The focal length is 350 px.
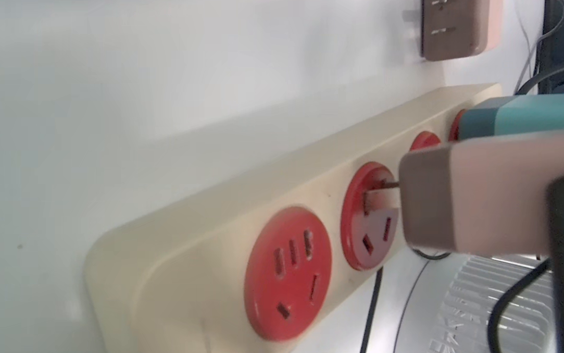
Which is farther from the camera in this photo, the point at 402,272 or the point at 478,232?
the point at 402,272

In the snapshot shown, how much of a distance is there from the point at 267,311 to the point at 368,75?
0.418ft

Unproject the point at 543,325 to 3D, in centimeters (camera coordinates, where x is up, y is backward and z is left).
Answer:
(-7.7, -22.3, -13.7)

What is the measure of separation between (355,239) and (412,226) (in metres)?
0.019

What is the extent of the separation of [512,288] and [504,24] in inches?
8.17

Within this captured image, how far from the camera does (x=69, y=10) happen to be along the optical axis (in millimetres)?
76

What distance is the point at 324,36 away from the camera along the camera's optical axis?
15.4 cm

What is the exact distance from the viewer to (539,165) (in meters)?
0.097

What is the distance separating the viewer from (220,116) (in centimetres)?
11.5

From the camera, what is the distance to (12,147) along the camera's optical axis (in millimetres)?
69

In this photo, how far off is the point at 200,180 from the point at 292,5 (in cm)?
7.2

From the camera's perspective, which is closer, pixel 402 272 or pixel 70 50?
pixel 70 50

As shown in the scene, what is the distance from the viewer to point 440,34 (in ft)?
0.718

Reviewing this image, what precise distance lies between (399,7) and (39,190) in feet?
0.626

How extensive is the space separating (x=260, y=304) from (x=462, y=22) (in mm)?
186

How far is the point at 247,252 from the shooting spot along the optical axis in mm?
90

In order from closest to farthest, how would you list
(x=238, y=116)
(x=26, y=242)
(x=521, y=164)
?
1. (x=26, y=242)
2. (x=521, y=164)
3. (x=238, y=116)

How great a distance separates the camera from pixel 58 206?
3.05 inches

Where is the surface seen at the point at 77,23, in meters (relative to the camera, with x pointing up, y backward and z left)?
(0.035, -0.078, 0.050)

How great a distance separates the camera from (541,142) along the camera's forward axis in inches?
3.91

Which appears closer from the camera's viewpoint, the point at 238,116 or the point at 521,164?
the point at 521,164

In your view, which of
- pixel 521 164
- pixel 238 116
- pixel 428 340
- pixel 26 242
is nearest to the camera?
pixel 26 242

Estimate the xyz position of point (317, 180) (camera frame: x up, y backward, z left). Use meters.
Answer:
(-0.001, -0.113, -0.010)
